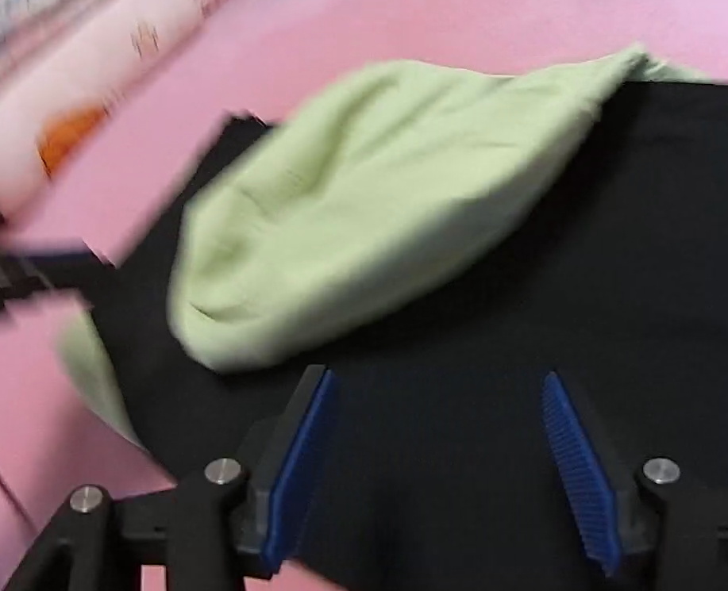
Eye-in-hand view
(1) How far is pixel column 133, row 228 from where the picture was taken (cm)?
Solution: Maybe 47.6 centimeters.
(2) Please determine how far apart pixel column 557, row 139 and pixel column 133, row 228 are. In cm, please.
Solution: I get 43.7 centimeters.
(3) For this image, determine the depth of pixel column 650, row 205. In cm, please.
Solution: Around 20.0 centimeters.
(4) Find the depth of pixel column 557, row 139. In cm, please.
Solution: The depth is 19.4 centimeters.
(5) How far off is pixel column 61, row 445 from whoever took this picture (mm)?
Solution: 329 millimeters from the camera.
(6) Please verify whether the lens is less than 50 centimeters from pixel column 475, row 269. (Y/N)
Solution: Y
